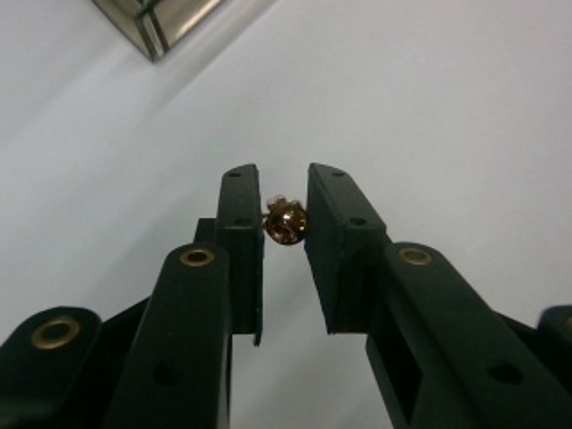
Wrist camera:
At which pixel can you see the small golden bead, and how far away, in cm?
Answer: (285, 220), 10.8 cm
